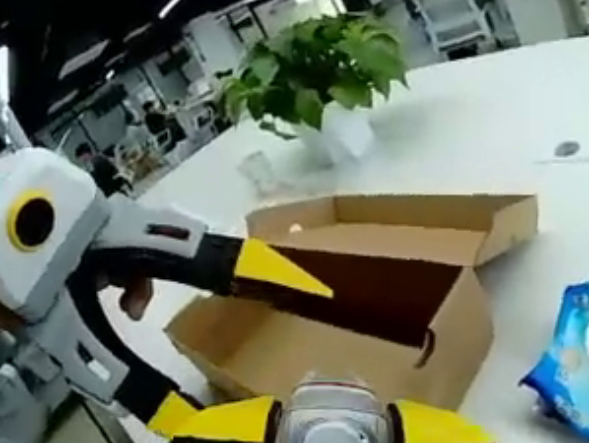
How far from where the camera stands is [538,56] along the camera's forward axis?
81.7cm

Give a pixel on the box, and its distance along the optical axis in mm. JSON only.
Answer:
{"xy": [357, 282], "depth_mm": 390}

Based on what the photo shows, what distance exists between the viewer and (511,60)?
2.906ft

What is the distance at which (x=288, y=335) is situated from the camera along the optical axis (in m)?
0.47

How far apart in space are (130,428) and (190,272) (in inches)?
15.33

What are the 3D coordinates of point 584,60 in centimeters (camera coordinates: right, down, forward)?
(60.4, -34.1, 67.5)

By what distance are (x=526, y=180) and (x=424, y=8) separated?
313.2cm

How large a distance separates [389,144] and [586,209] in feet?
1.54

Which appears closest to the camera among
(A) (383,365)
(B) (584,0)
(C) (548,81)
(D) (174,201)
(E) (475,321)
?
(E) (475,321)

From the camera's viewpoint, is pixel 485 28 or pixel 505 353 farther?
pixel 485 28

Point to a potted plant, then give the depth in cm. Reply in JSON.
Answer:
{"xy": [316, 77], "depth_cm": 72.0}

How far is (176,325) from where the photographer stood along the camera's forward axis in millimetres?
440

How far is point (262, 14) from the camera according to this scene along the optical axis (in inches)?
225.50

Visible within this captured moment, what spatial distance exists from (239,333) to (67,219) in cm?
34.6

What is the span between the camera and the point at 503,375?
28.6 centimetres

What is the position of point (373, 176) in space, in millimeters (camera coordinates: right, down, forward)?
(137, -79, 716)

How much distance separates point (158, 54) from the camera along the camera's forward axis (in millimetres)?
5927

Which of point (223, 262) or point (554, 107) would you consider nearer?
point (223, 262)

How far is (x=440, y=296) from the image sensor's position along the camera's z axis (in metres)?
0.32
